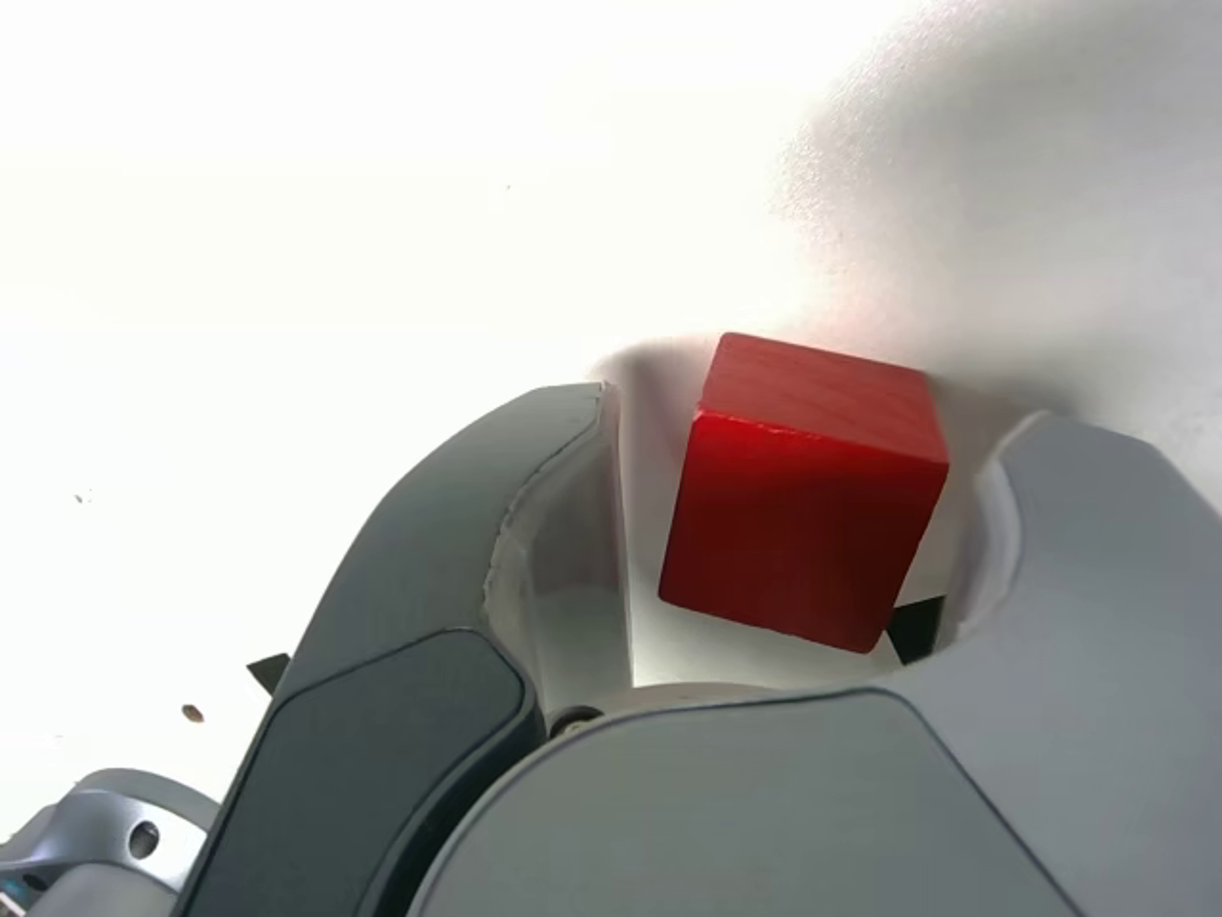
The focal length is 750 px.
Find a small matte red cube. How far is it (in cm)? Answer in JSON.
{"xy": [812, 482], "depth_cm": 11.9}
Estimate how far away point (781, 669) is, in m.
0.188
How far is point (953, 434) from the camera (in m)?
0.149
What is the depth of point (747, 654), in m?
0.188
